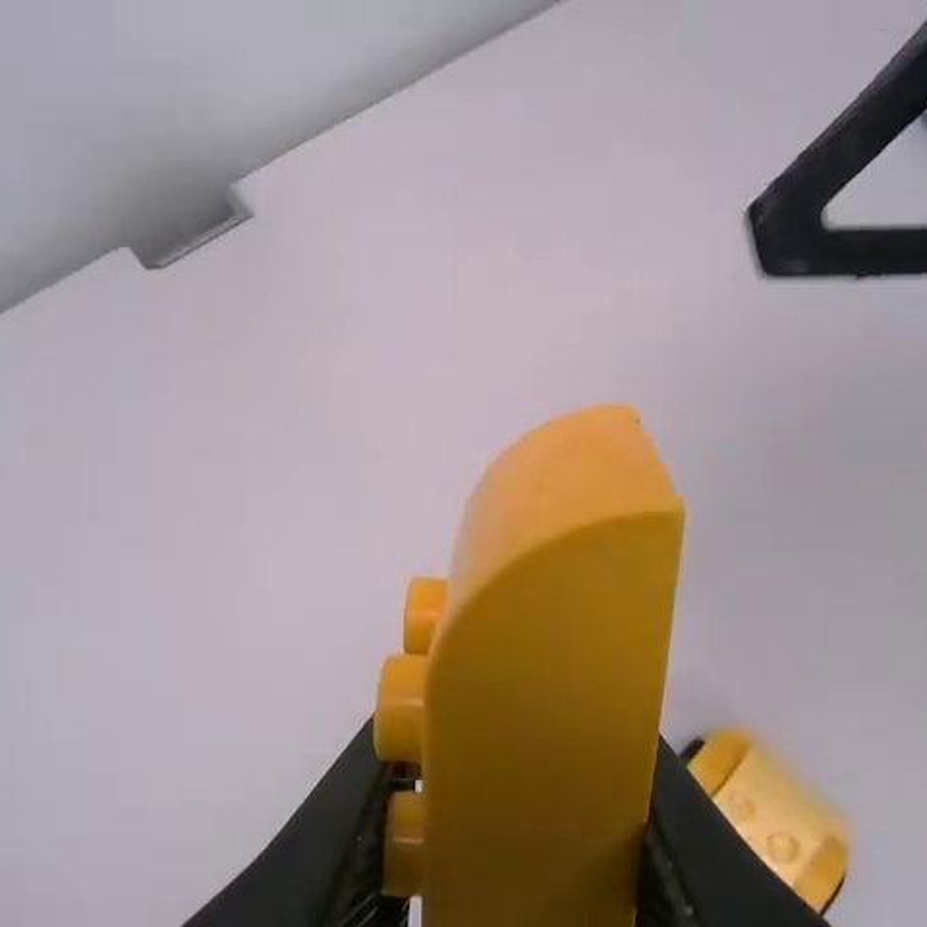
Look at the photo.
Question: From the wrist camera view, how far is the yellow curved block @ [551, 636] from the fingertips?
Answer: Roughly 3.9 centimeters.

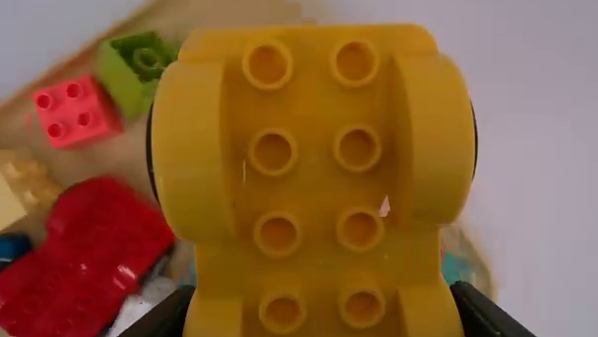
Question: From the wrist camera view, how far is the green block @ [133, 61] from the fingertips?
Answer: Roughly 17.3 centimeters.

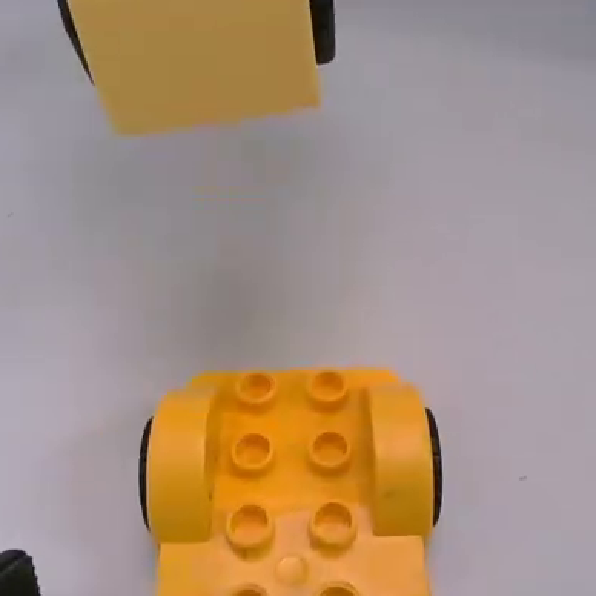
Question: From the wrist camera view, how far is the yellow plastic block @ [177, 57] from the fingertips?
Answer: Roughly 8.1 centimeters.

